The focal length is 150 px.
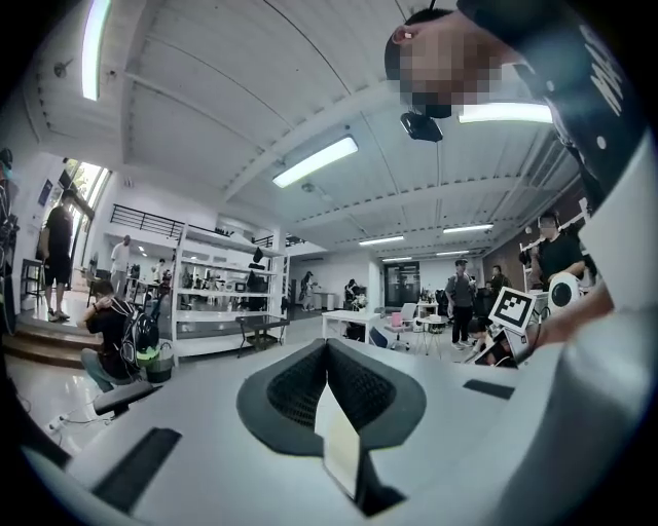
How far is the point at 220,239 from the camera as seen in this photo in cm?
219.1

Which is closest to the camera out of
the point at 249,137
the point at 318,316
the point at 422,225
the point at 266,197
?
the point at 249,137

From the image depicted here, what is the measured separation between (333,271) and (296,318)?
2163 mm

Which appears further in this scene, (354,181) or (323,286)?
(323,286)

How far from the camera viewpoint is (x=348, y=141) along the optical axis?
123.8 centimetres

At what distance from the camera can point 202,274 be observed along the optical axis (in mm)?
4962

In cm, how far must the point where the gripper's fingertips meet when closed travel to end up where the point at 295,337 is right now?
361.8

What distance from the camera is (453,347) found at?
2377mm

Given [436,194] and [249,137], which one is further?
[436,194]

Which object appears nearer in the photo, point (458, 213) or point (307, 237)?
point (458, 213)

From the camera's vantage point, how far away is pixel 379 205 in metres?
2.83

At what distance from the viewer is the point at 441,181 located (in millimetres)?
2042

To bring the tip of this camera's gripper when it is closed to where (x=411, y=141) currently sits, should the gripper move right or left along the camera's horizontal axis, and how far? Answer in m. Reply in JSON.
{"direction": "right", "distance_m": 1.032}

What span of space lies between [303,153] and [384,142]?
1.03 meters

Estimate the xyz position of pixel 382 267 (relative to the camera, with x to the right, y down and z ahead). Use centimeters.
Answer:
(225.4, 15.6, 594.1)

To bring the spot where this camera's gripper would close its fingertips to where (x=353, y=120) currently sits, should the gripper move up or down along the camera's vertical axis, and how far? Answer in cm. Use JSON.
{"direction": "up", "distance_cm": 158.5}

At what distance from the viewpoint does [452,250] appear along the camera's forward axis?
4836 mm

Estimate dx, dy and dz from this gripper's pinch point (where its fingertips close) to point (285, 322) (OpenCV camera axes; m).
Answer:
(-0.620, 0.827, 2.106)

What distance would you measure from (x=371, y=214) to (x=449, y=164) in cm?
191.1

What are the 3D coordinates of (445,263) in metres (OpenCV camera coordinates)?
(4.627, -0.008, 5.149)

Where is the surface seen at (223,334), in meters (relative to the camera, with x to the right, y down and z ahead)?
(-1.909, 1.323, 2.449)

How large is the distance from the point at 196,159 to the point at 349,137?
2193 millimetres

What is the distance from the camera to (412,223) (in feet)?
12.06

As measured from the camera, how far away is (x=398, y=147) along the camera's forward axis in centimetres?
158.8

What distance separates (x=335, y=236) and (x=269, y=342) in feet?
11.96

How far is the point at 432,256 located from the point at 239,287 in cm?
629.0

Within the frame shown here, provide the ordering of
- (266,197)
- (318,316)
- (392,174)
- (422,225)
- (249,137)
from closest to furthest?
(249,137) → (392,174) → (266,197) → (422,225) → (318,316)
